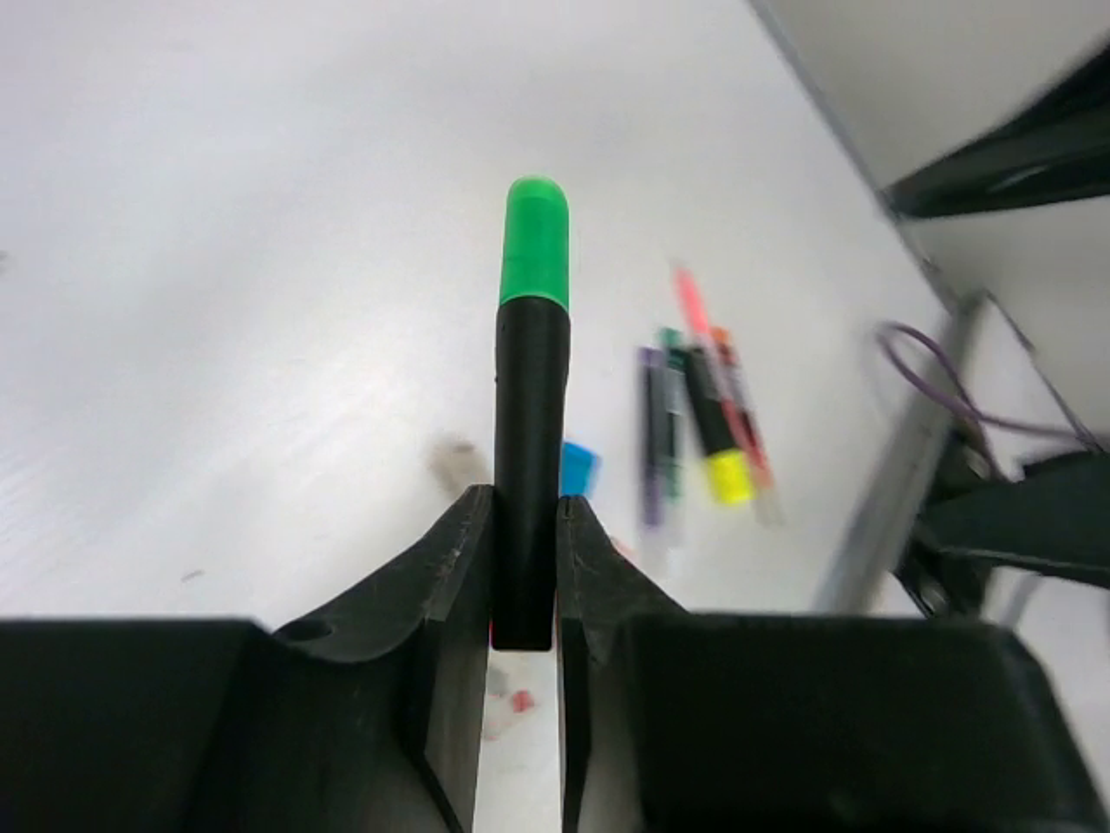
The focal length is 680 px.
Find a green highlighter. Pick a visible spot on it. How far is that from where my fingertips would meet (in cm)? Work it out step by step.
Where the fingertips would meet: pixel (523, 504), depth ≈ 14.9 cm
Green highlighter: pixel (533, 316), depth ≈ 14.1 cm
Forward = object depth - fingertip depth = 14.1 - 14.9 = -0.8 cm
Right of the fingertips ≈ 0.2 cm
Down from the fingertips ≈ -4.0 cm
Straight-line distance = √(forward² + right² + down²) = √((-0.8)² + 0.2² + (-4.0)²) = 4.1 cm
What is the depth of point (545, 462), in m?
0.134
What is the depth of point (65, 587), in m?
0.242
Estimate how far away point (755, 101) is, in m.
0.566
